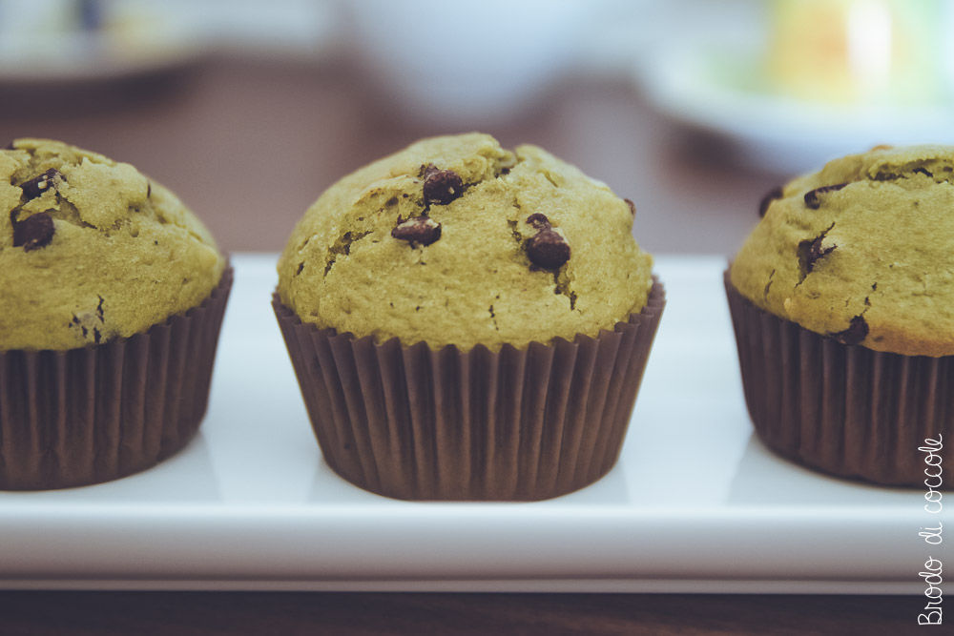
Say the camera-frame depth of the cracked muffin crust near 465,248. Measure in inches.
It's about 10.1 inches away.

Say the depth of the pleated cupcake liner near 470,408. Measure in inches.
It's about 10.1 inches away.

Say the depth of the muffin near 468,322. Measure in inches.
It's about 9.9 inches away.

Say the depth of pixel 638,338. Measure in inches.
It's about 10.5 inches away.

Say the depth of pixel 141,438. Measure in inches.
It's about 10.6 inches away.

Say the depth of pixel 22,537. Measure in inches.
It's about 9.1 inches away.

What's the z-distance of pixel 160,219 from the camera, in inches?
Pixel 160,219 sits about 10.8 inches away.

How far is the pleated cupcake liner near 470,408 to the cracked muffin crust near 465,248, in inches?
roughly 1.1 inches

